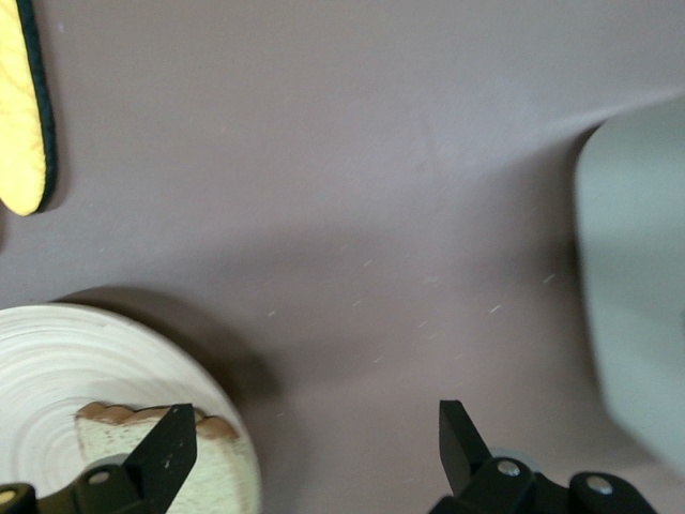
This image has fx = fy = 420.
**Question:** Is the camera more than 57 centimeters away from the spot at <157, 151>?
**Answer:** No.

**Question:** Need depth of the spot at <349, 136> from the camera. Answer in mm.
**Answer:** About 319 millimeters.

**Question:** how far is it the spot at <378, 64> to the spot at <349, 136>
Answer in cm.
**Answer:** About 5.7 centimeters.

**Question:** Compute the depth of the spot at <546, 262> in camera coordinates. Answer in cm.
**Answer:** About 32.4 centimeters.

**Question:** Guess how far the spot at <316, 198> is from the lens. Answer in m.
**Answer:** About 0.326 meters.

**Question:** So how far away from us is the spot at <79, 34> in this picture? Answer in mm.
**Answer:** About 318 millimeters.

